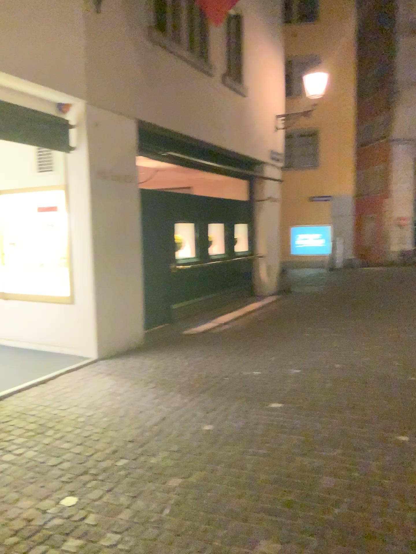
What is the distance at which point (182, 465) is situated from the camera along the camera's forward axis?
3.12m

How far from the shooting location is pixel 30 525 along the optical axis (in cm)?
257

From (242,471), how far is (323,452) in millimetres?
605

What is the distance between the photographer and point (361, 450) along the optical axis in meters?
3.18

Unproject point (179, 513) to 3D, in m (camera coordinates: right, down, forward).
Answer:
(-0.15, 1.35, 2.57)

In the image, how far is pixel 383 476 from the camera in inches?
112

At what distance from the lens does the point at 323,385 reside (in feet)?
14.7

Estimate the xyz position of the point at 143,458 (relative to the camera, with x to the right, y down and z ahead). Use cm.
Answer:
(-45, 133, 326)

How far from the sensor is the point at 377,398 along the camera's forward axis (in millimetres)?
4090

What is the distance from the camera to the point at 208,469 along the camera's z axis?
3.03m

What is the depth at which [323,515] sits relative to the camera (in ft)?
8.11

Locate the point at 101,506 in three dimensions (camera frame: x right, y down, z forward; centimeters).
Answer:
(-62, 138, 269)

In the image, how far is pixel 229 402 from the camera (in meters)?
4.23

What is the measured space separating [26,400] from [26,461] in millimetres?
1171
